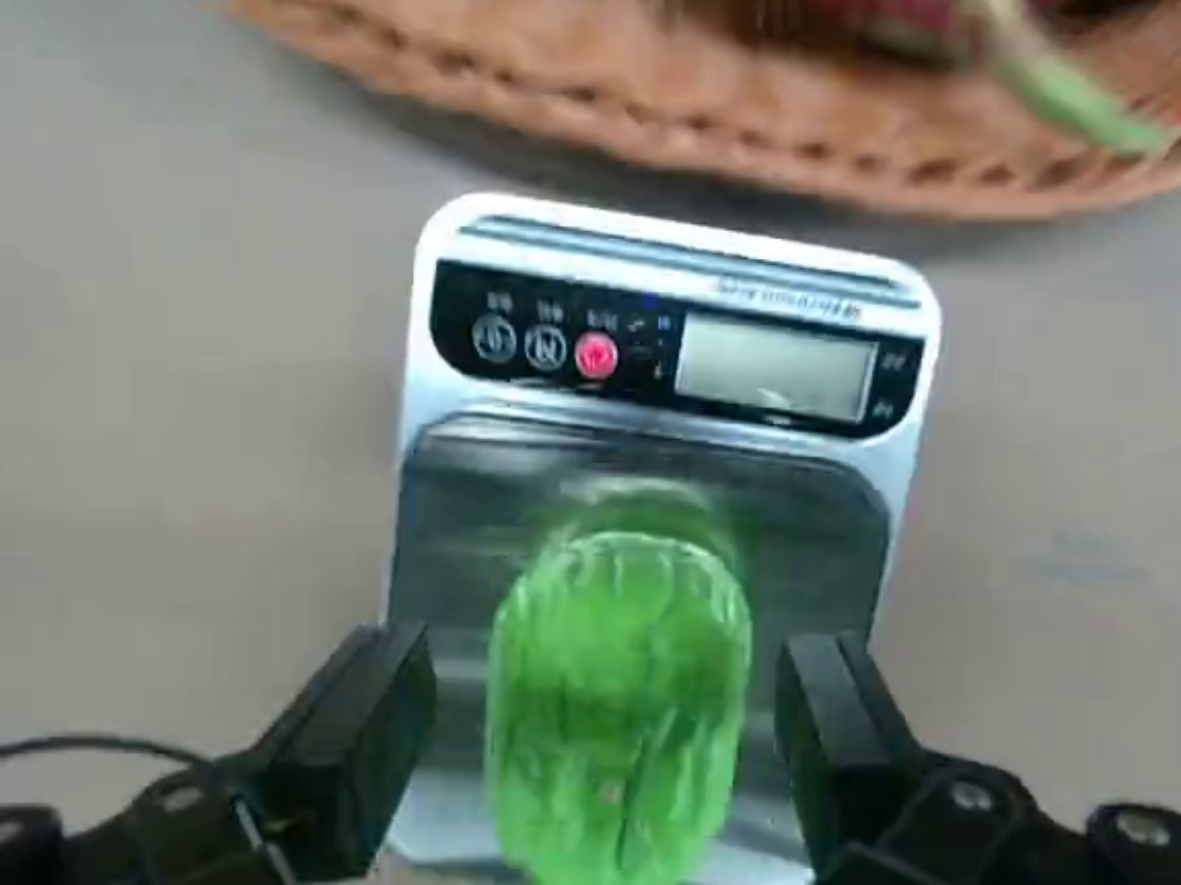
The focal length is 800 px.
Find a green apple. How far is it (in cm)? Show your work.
Position in the image: (618, 700)
Edge pixels: (487, 701), (742, 717)
Span in the image = √((742 − 487)² + (717 − 701)²) = 256 px
Physical span ≈ 5.4 cm
Depth = focal length × physical span / span in the image = 800 × 5.4 / 256 = 16.9 cm
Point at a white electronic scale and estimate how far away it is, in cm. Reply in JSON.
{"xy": [671, 237], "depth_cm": 22.3}
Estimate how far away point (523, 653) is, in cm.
16.6
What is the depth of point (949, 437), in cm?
24.8
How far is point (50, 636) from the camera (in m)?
0.26
